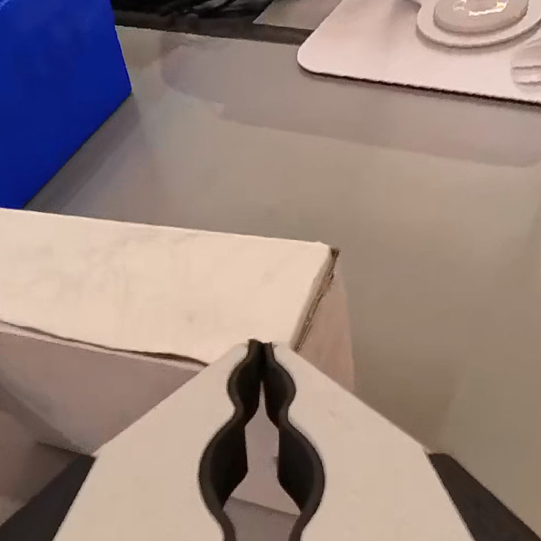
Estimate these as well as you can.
From this vantage point, how far off is the white mailer box at column 119, row 272? roughly 7.4 inches
Which would the camera see as farther away: point column 178, row 23 or point column 416, row 401? point column 178, row 23
Find the distance between point column 141, row 362 and the camera. roughly 6.5 inches
